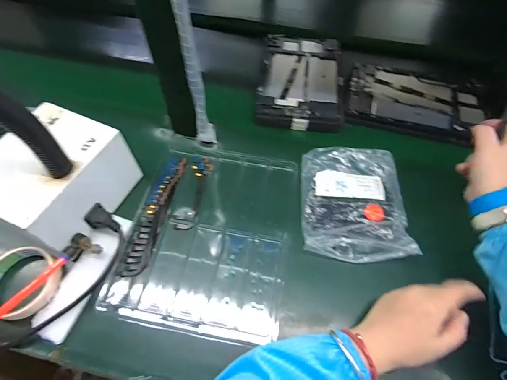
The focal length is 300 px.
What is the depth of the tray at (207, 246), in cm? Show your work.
Endpoints: (220, 149), (188, 333)
True size ~ 26.8 cm
Size in pixels = sqrt((220 - 188)**2 + (333 - 149)**2) = 187 px
Depth = focal length * true size / size in pixels = 300 * 26.8 / 187 = 43.0 cm
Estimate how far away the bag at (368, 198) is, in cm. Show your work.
Endpoints: (304, 248), (420, 248)
True size ~ 16.9 cm
Size in pixels = 420 - 304 = 116 px
Depth = focal length * true size / size in pixels = 300 * 16.9 / 116 = 43.7 cm
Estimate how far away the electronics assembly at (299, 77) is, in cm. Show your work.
Endpoints: (298, 38), (298, 130)
True size ~ 18.0 cm
Size in pixels = 130 - 38 = 92 px
Depth = focal length * true size / size in pixels = 300 * 18.0 / 92 = 58.7 cm
